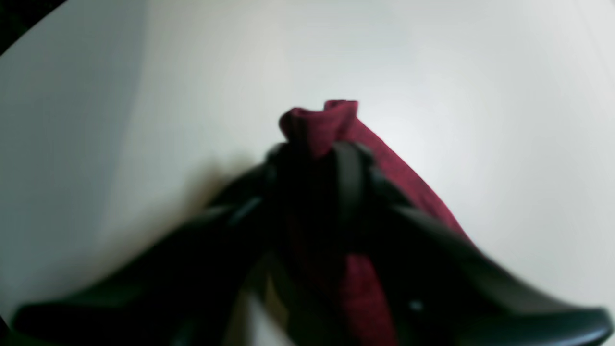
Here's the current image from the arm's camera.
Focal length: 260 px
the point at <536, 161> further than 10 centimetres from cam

Yep.

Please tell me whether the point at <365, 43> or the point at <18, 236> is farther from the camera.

The point at <365, 43>.

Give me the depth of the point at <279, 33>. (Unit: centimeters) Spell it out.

Eighteen centimetres.

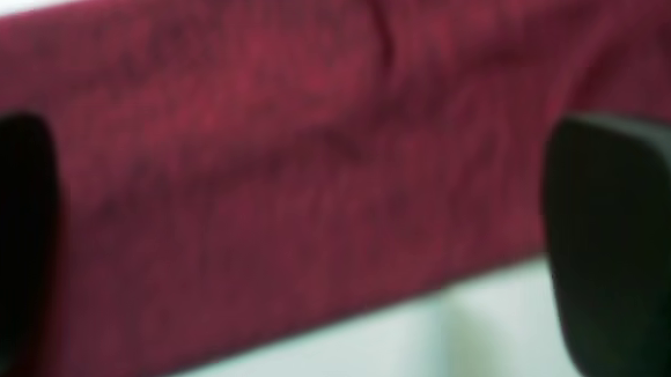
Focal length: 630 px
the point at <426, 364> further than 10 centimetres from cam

Yep.

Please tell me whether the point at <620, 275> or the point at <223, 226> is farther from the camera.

The point at <223, 226>.

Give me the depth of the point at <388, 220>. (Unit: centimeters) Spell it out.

Seventeen centimetres.

